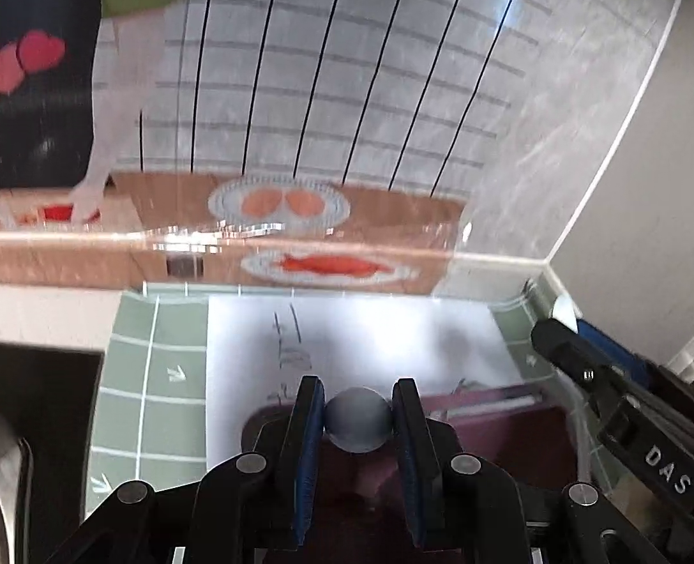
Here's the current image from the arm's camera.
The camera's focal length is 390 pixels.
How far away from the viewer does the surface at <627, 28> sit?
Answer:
That's 23.1cm.
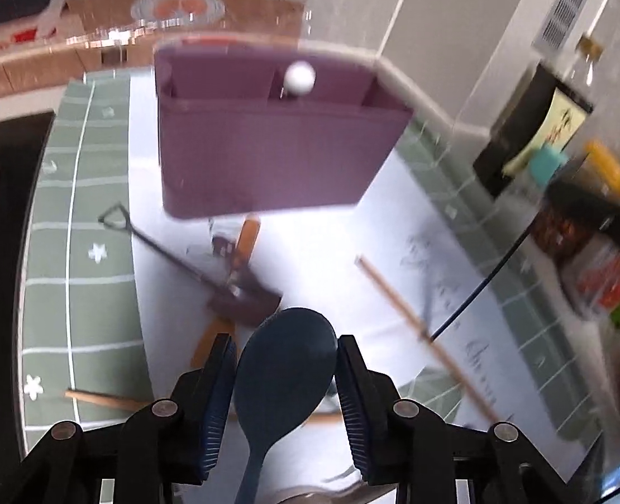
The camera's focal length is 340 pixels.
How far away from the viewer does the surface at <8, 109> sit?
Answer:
That's 26.4cm.
